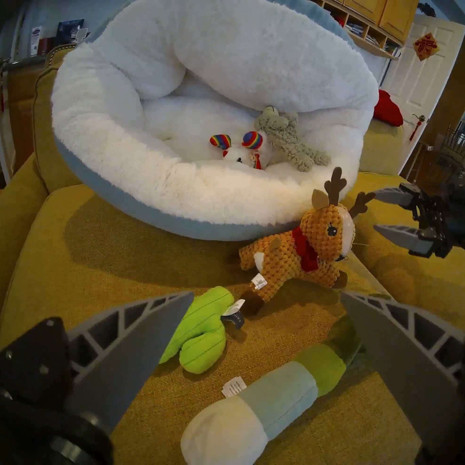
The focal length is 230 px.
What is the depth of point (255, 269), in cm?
31.9
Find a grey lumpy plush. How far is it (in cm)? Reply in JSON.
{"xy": [278, 126], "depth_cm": 35.0}
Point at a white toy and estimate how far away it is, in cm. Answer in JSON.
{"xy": [245, 152], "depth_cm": 35.9}
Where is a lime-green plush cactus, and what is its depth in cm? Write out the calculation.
Pixel: (199, 336)
Edges: (184, 369), (226, 289)
Size in pixels = sqrt((226 - 184)^2 + (369 - 289)^2) = 90 px
True size ≈ 8.8 cm
Depth = focal length * true size / size in pixels = 230 * 8.8 / 90 = 22.5 cm
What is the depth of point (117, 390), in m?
0.062
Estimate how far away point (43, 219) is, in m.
0.314
